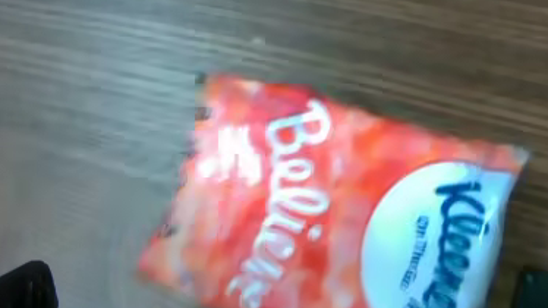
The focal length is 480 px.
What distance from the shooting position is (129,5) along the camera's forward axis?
0.150 m

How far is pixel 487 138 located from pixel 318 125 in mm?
50

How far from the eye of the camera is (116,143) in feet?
0.479

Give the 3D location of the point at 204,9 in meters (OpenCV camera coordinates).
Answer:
(-0.021, -0.044, 0.143)

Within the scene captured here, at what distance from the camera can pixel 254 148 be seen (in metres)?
0.101

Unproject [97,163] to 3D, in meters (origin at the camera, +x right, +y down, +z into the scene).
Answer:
(-0.054, 0.003, 0.147)

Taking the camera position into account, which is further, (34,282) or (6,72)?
(6,72)

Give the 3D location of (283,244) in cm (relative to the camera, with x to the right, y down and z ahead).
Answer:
(0.2, 1.8, 9.9)

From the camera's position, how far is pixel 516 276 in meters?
0.115

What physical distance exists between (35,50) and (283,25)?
0.280 feet

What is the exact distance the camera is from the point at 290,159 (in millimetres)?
99

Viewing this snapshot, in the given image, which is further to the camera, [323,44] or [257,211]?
[323,44]

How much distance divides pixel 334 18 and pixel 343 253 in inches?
2.72

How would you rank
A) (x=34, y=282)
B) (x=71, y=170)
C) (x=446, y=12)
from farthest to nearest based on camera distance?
(x=71, y=170)
(x=446, y=12)
(x=34, y=282)

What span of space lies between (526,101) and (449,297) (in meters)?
0.059

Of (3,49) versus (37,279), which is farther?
(3,49)

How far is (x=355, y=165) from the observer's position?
0.095 meters

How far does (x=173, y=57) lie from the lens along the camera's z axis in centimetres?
14.4

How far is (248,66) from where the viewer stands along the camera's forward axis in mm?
137

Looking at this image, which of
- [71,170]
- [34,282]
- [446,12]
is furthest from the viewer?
[71,170]

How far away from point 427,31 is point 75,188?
0.113 metres

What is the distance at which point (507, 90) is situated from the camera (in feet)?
0.389
